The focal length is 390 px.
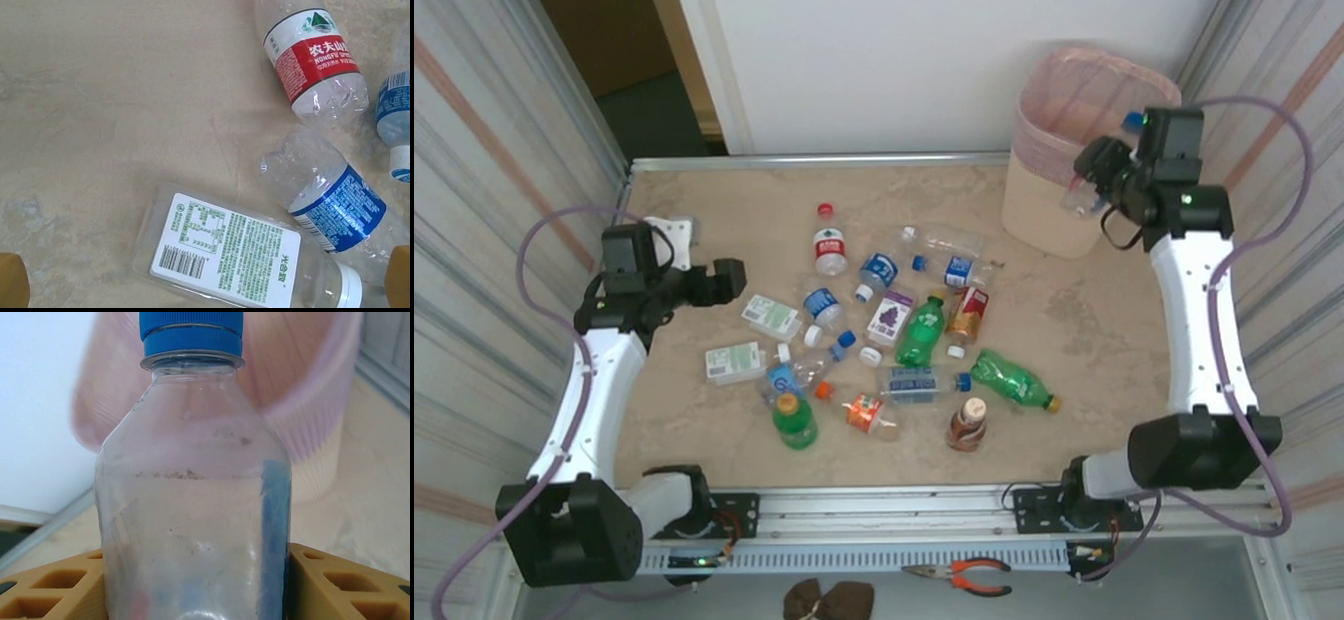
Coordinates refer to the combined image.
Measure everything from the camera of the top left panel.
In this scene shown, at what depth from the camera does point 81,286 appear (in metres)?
0.27

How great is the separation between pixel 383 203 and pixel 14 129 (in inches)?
10.97

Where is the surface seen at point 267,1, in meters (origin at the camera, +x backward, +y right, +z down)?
(-0.339, 0.056, -0.136)

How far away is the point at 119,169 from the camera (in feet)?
0.98

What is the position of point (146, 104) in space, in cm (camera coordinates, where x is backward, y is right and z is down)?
(-32.2, -4.9, -4.1)

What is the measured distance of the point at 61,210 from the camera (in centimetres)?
28.1

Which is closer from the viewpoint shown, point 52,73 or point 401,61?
point 52,73

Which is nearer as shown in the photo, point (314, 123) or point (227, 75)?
point (314, 123)

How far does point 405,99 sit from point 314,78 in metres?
0.09

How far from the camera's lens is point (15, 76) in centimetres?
30.3

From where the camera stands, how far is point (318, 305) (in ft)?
0.89

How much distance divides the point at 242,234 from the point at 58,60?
203 mm

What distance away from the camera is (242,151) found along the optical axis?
330 mm

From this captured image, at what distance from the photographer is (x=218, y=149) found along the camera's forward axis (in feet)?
1.07

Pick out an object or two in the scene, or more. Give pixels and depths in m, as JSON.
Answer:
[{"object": "white label", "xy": [230, 252], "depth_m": 0.259}, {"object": "red-capped bottle", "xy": [308, 57], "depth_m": 0.303}]

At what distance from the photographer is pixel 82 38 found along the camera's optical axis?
327mm

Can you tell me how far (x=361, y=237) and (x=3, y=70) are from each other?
0.30 m

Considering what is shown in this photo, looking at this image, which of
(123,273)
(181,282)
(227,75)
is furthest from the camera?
(227,75)
